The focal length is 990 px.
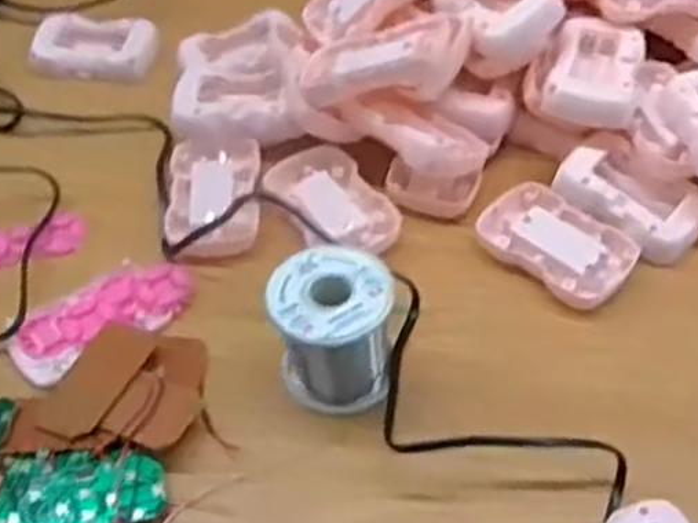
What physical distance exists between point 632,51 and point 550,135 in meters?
0.068

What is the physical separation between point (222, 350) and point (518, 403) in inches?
6.52

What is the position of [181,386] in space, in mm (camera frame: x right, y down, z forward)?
(-88, 67, 524)

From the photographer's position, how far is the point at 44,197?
62.9 cm

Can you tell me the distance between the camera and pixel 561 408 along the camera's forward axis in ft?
1.680

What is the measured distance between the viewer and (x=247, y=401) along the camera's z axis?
528 millimetres

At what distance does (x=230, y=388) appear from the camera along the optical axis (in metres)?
0.531

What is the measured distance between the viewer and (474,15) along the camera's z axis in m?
0.608

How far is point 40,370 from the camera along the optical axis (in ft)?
1.793

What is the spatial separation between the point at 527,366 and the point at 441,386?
0.049m

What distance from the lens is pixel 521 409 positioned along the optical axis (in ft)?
1.679

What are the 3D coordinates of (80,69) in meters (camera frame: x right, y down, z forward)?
(-0.183, -0.129, 0.720)

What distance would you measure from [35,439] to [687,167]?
38.7 cm

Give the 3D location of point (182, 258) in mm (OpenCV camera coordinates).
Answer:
(-96, 0, 593)

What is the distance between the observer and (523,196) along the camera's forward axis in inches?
23.42

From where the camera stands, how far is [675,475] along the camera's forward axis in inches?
19.23
